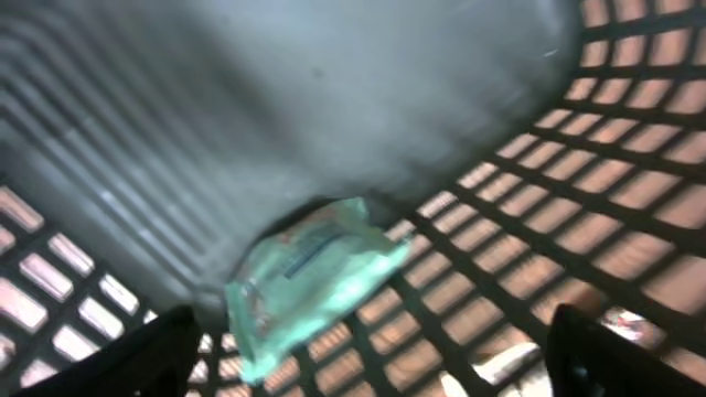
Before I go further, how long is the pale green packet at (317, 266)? 4 in
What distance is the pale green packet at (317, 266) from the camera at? 9 in
